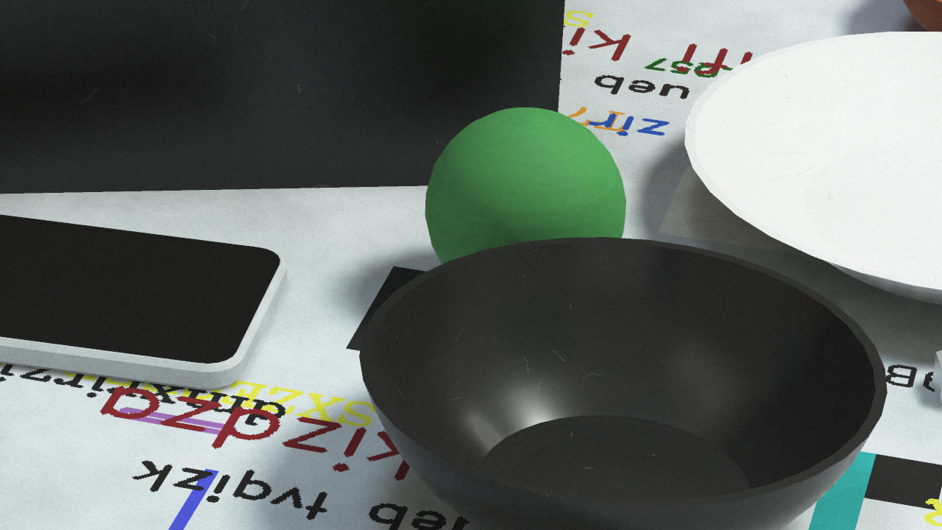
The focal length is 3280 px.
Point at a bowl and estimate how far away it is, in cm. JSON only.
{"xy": [620, 387], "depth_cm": 87.7}
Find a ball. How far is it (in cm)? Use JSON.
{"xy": [522, 184], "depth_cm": 89.7}
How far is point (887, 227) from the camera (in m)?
0.976
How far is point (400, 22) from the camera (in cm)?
96.8
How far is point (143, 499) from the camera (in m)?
0.837
